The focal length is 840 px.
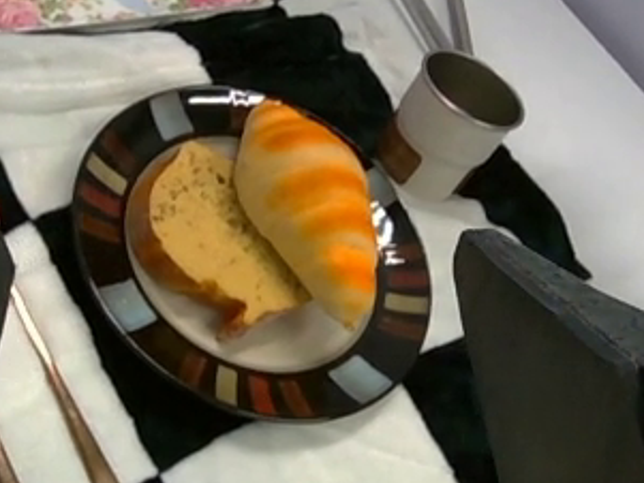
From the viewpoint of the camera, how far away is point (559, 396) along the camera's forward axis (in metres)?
0.10

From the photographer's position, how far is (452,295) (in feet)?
1.81

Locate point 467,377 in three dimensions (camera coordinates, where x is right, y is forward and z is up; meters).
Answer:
(0.087, 0.523, -0.081)

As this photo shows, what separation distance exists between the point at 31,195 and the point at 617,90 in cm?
60.9

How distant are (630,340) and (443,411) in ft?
1.36

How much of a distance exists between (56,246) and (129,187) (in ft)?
0.19

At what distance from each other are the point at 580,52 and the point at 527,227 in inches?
12.48

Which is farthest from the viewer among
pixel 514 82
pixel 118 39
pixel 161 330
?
pixel 514 82

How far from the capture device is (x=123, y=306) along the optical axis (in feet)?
1.38

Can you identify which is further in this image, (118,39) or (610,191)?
(610,191)

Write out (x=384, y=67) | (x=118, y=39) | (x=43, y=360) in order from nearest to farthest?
1. (x=43, y=360)
2. (x=118, y=39)
3. (x=384, y=67)

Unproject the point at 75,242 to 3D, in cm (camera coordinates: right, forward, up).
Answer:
(-12.6, 42.3, 0.0)

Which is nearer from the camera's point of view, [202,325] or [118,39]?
[202,325]

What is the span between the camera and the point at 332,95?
0.60 metres

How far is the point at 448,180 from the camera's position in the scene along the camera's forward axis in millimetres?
580

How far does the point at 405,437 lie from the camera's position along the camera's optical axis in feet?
1.57

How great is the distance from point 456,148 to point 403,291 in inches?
4.20

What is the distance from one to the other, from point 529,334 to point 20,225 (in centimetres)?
36.9

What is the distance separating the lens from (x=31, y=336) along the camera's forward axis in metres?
0.40

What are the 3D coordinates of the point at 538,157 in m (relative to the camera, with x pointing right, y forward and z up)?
(0.178, 0.705, 0.071)

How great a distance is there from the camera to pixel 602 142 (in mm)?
766

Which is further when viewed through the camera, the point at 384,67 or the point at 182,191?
the point at 384,67

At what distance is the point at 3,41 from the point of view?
0.47 meters
